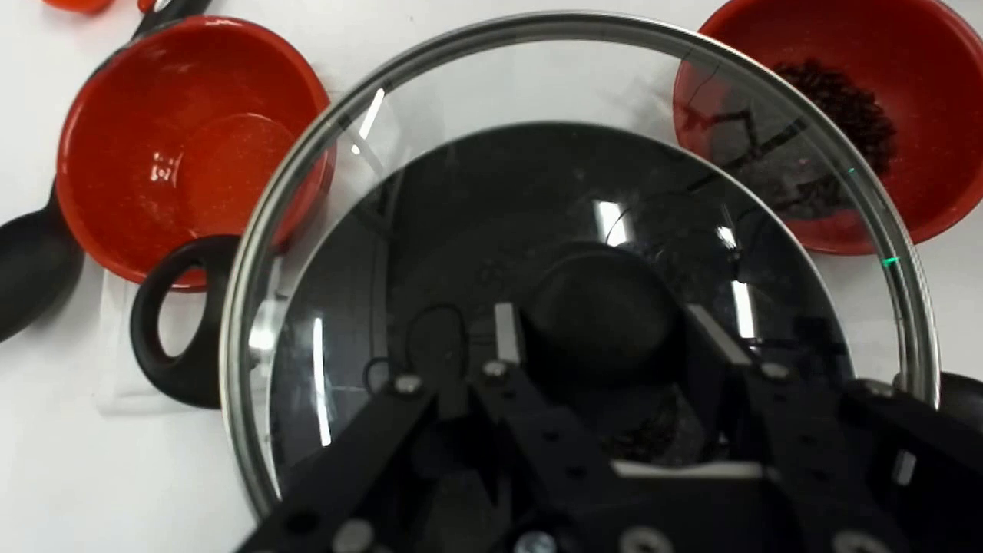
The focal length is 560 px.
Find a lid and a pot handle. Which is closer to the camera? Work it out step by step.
Lid: pixel (585, 163), depth ≈ 22.5 cm
Pot handle: pixel (182, 375), depth ≈ 26.1 cm
Compare the depths: 22.5 < 26.1
Answer: lid
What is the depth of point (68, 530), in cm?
36.2
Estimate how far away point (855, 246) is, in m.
0.221
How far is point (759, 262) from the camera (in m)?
0.218
